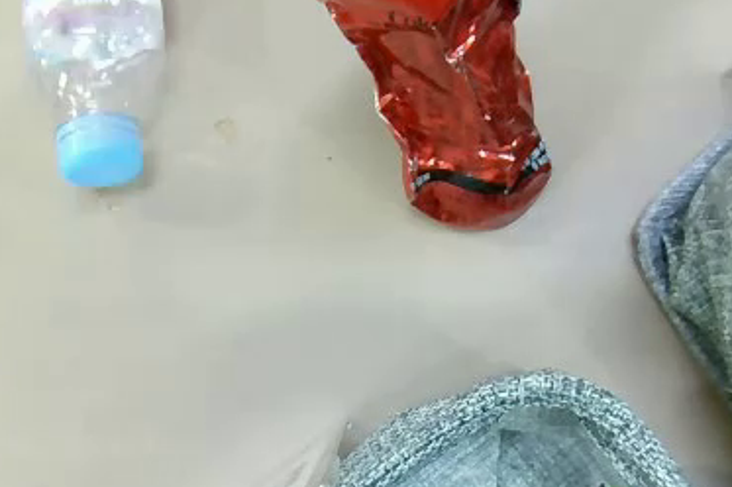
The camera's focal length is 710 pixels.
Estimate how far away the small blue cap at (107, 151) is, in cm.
26.7
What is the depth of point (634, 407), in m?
0.220
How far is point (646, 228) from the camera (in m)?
0.221
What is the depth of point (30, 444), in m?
0.285
